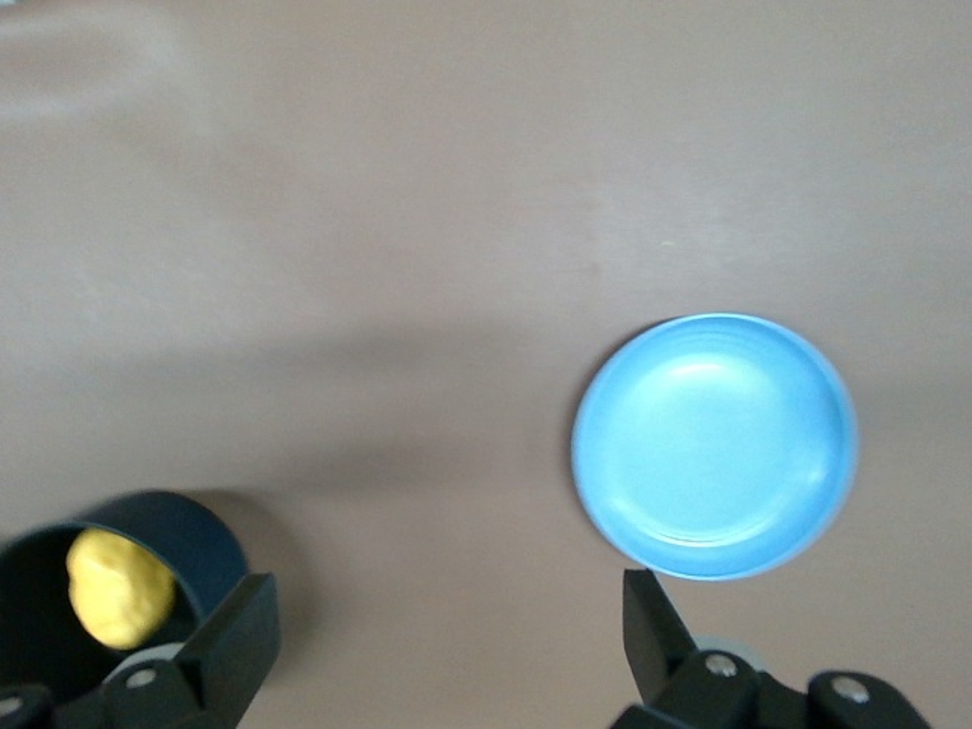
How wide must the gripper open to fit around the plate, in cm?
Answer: 20.3 centimetres
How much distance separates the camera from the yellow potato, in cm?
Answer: 43.0 centimetres
